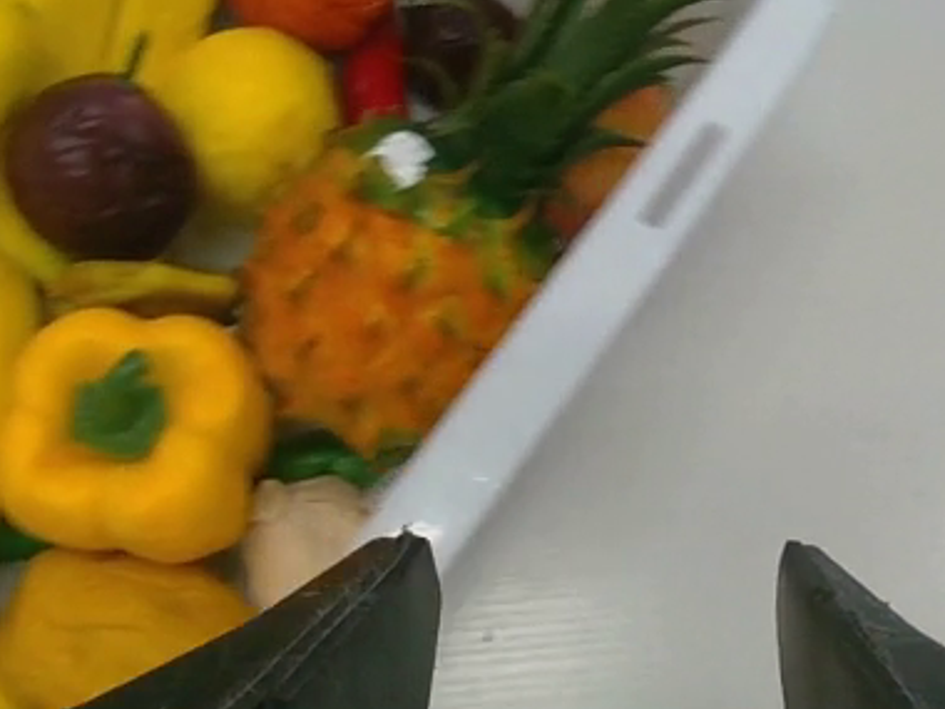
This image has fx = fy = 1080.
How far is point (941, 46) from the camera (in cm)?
50.6
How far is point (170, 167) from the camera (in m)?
0.332
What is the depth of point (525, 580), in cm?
40.8
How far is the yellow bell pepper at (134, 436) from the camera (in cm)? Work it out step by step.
Actual size ≈ 6.5 cm
Endpoints: (116, 547), (153, 322)
Size in pixels = √((153 - 116)² + (547 - 322)²) = 228 px
Distance from the camera = focal length · actual size / size in pixels = 1080 · 6.5 / 228 = 30.8 cm
